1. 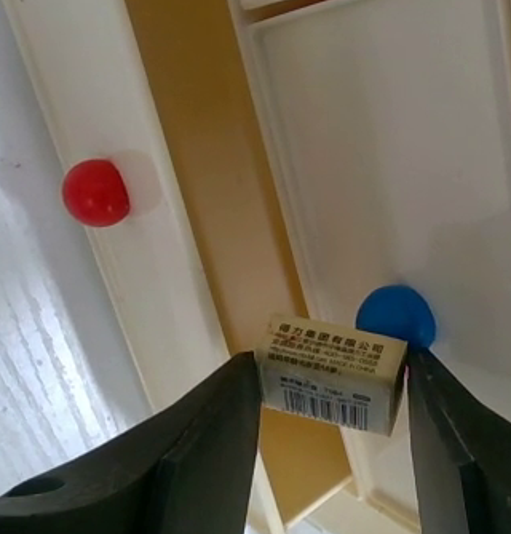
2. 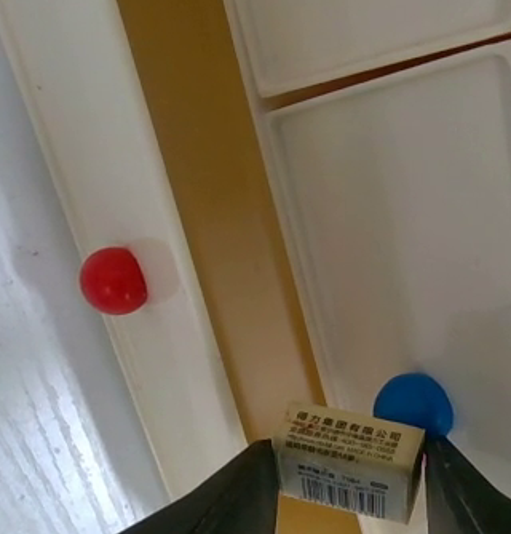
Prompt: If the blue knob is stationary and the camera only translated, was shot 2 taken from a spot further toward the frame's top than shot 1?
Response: yes

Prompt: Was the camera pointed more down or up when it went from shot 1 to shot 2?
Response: up

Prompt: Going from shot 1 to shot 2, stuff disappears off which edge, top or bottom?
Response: bottom

